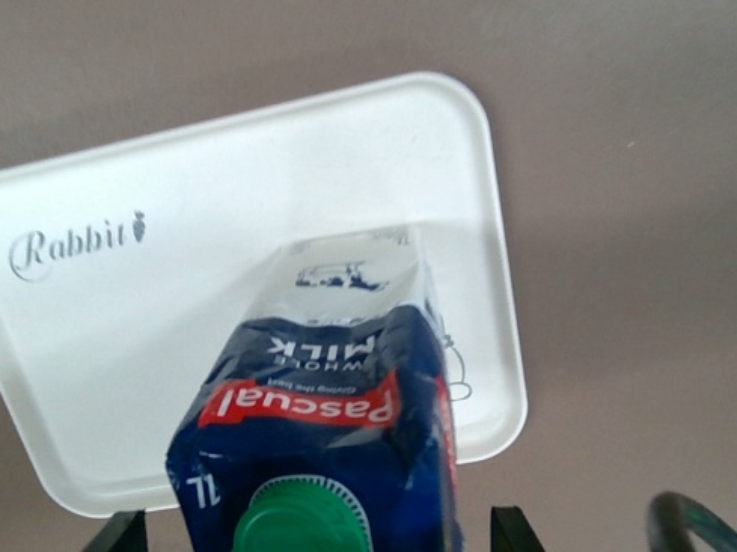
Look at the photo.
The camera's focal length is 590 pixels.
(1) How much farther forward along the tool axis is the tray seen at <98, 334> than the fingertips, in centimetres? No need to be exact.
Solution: Still 18 cm.
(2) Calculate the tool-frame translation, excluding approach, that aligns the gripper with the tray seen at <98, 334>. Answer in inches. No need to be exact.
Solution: Go 5 in to the left and 1 in up.
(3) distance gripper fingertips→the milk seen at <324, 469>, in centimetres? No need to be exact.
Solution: About 4 cm from the milk seen at <324, 469>.
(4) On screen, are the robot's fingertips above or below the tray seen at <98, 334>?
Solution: In the 2D image, the robot's fingertips are below the tray seen at <98, 334>.
